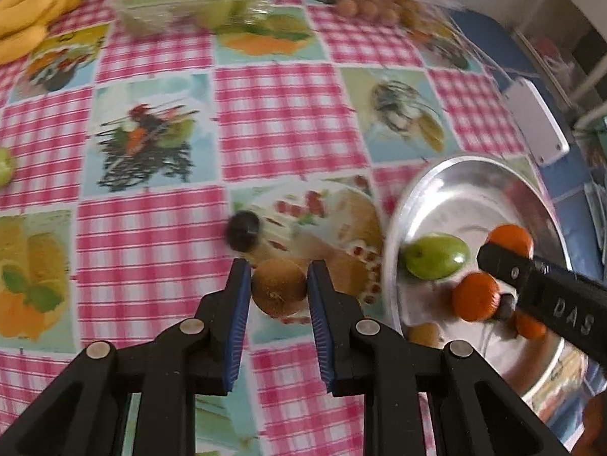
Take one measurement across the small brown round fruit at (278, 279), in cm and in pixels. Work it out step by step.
Physical size ≈ 2.5 cm
Edge pixels: (278, 257), (278, 317)
Size in pixels = 317 - 257 = 60 px
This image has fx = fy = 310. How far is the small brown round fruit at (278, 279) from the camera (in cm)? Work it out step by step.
Distance from the camera = focal length × physical size / size in pixels = 310 × 2.5 / 60 = 12.9 cm
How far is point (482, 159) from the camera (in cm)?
23.8
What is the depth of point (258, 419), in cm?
16.4
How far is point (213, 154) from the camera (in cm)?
24.6
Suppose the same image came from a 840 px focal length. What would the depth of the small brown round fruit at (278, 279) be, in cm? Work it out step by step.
Distance from the camera = focal length × physical size / size in pixels = 840 × 2.5 / 60 = 35.0 cm
